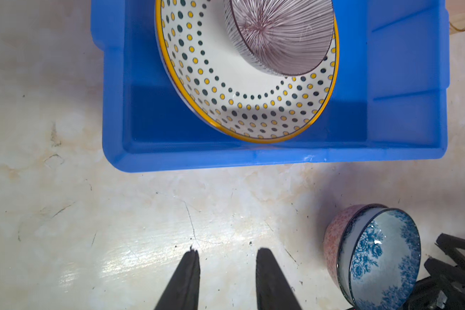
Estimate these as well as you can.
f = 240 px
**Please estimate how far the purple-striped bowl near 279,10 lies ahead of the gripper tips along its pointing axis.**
about 21.6 cm

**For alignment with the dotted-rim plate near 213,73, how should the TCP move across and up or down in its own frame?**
0.8 cm to the left, 2.8 cm up

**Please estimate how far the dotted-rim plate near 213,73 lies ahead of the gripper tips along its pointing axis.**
about 17.6 cm

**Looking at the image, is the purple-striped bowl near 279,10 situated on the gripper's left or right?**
right

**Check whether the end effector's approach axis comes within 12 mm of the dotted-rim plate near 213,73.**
nope

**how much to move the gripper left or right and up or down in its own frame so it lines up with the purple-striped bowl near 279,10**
6.2 cm to the right, 8.0 cm up

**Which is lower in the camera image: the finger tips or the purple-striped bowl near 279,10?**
the finger tips

